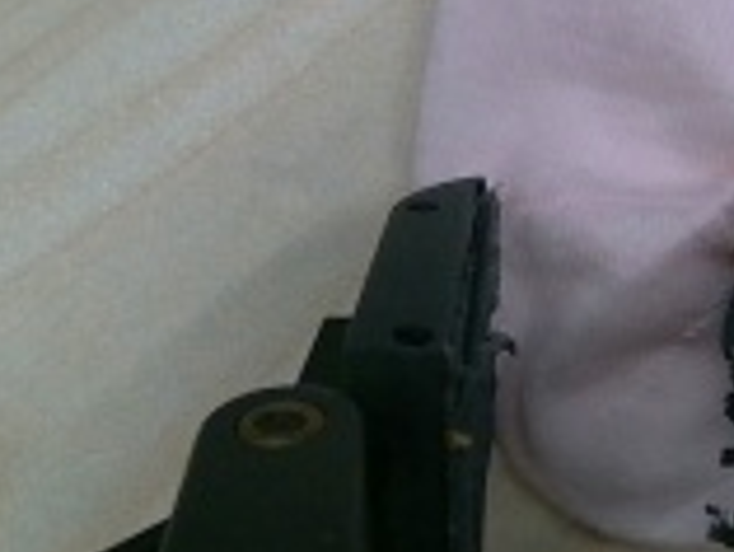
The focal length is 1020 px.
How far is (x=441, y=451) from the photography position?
7.3 cm

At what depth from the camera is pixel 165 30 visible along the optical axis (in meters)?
0.122

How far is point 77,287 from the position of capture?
121 millimetres

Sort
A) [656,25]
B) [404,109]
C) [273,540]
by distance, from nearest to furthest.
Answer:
[273,540] < [656,25] < [404,109]

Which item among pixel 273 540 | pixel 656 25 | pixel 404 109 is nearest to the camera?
pixel 273 540

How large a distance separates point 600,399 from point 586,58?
0.109 feet

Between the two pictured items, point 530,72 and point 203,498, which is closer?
point 203,498

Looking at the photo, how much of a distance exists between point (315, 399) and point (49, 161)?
6.3 cm

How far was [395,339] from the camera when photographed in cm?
7.4

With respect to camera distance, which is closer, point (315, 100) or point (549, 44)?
point (549, 44)

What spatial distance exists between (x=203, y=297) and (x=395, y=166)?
0.026 m

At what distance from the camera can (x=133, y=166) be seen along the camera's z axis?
0.121m

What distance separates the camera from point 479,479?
84mm

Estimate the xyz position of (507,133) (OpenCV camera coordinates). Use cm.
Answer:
(1.4, -1.4, 9.9)

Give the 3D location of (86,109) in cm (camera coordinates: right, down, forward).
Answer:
(-3.2, -1.9, 12.2)

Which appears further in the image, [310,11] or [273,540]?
[310,11]

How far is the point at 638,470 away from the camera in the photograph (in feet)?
0.335

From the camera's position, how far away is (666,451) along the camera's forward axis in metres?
0.097

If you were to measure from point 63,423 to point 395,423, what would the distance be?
0.058 meters

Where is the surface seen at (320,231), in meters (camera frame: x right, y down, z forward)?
(-0.005, -0.005, 0.118)

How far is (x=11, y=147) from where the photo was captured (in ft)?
0.404

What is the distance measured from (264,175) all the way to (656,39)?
48mm
